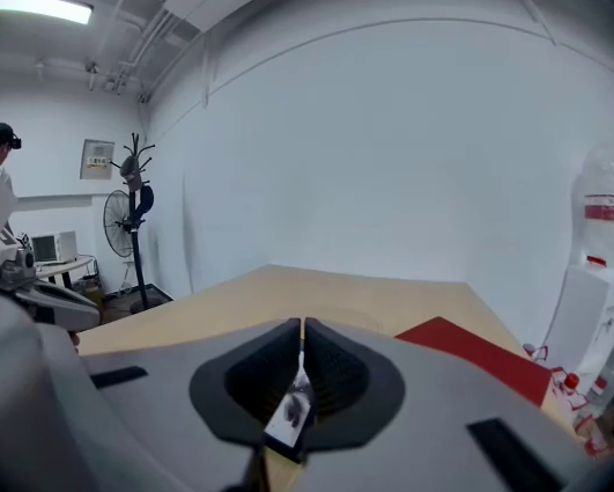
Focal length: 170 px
From the viewpoint of this photo, the spot at [309, 178] is 32.5 inches away.
Going straight from the spot at [177, 161] to the spot at [231, 107] covers 31.8 inches.
Seen from the camera, the spot at [253, 294] lies at a depth of 24.5 inches.
From where the picture was taken, the spot at [146, 252] is about 76.3 inches away.
The distance from the camera to the spot at [177, 161] comes out to 51.5 inches.
